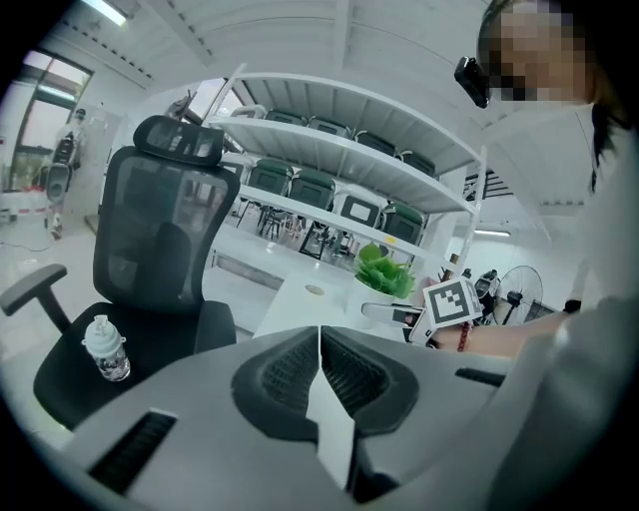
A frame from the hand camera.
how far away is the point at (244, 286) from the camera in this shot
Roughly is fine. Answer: 148 centimeters, roughly.
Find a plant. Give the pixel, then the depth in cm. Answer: (385, 271), 31 centimeters
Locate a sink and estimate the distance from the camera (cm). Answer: I can't answer that: there isn't a sink in the photo.
